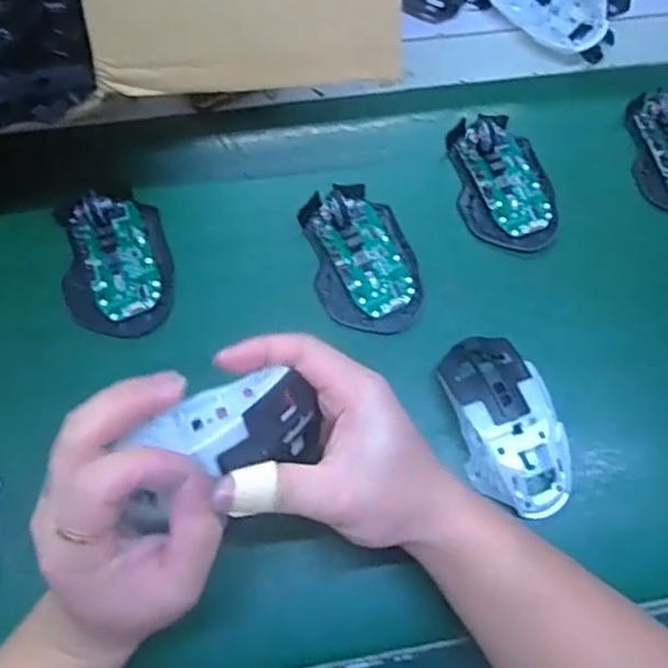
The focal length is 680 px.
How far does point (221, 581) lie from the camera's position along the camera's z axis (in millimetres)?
436

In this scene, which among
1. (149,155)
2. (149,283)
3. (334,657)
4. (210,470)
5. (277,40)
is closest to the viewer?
(210,470)

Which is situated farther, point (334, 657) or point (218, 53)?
point (334, 657)

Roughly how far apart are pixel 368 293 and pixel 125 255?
17.7 cm

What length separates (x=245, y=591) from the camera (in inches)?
17.07

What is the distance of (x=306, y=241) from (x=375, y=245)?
52 millimetres

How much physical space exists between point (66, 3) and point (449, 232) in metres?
0.296

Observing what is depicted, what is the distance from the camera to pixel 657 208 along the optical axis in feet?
1.686

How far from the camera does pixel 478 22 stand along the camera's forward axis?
1.845 feet

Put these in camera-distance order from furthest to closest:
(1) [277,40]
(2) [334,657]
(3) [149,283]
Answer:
(3) [149,283] > (2) [334,657] > (1) [277,40]

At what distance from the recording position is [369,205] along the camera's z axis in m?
0.503

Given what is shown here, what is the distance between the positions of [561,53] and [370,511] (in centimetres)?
41.8

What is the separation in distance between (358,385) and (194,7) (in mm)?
229

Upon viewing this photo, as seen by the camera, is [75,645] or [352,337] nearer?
[75,645]

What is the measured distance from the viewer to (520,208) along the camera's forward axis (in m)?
0.503

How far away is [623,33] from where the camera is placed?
22.05 inches

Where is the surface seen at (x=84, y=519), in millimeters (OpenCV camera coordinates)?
(-107, 78, 307)

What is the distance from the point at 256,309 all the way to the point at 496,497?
207 millimetres

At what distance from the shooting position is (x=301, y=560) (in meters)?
0.436

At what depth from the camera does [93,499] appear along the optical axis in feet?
0.997

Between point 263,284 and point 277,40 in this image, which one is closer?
point 277,40

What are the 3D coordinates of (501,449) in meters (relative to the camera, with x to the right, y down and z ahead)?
(0.104, 0.070, 0.425)

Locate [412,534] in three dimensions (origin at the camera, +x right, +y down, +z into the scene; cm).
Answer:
(4.0, 9.9, 35.2)
